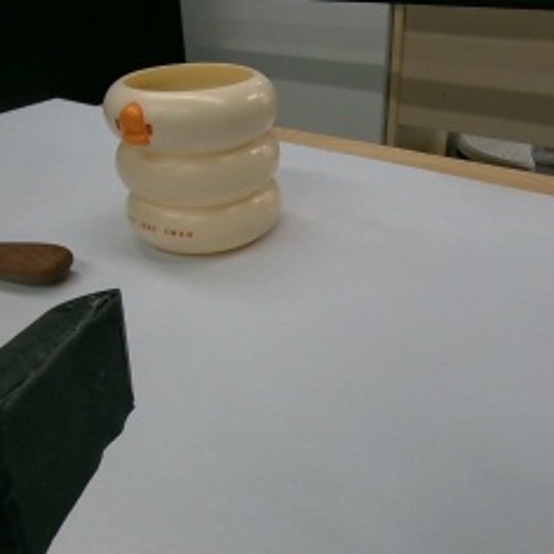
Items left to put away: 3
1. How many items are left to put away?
There are 3 items left to put away.
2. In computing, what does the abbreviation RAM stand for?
Random access memory
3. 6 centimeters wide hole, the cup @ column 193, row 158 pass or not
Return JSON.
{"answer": false}
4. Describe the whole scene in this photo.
A cream container shaped like three stacked rings stands on a white tabletop. A rounded brown wooden end pokes in from the left edge, and a dark green object fills the lower left corner. Behind the table are a dark area and some pale panels.
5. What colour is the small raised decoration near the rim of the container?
The small raised decoration is orange.
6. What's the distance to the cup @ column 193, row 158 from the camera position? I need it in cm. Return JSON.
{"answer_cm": 28.5}
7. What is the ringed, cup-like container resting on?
It is resting on a table with a white surface.
